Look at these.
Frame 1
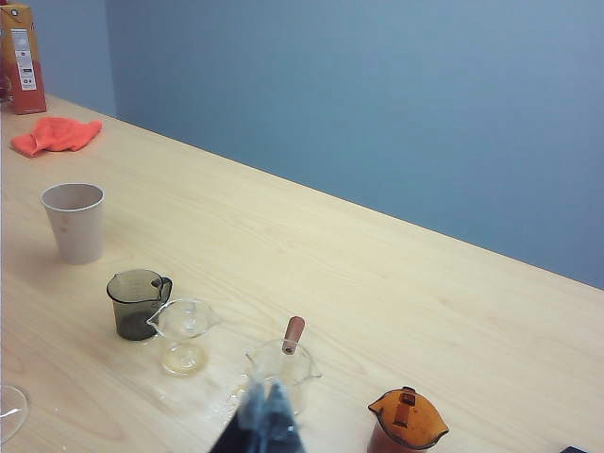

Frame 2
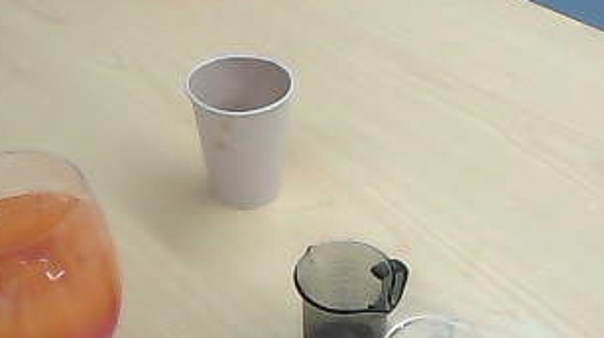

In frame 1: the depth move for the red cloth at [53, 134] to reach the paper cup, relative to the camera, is closer
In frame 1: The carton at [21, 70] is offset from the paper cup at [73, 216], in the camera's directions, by 34.8 cm left, 33.8 cm up and 42.3 cm forward.
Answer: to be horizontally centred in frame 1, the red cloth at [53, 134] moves right.
